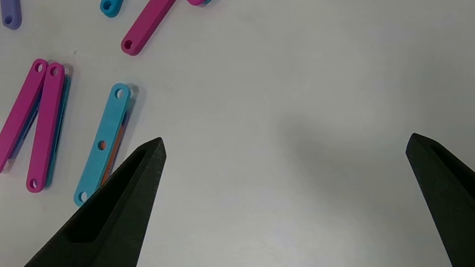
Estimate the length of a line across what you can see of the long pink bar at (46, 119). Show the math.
Real span ≈ 12.8 cm
Edges: (34, 192), (57, 63)
Apparent span = √((57 - 34)² + (192 - 63)²) = 131 px
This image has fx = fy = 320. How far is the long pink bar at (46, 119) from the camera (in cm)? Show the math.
Distance = focal length × real span / apparent span = 320 × 12.8 / 131 = 31.3 cm
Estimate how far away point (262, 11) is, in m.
0.274
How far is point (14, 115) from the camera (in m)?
0.317
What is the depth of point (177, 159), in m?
0.280
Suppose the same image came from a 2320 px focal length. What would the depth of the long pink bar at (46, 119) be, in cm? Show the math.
Distance = focal length × real span / apparent span = 2320 × 12.8 / 131 = 226.7 cm
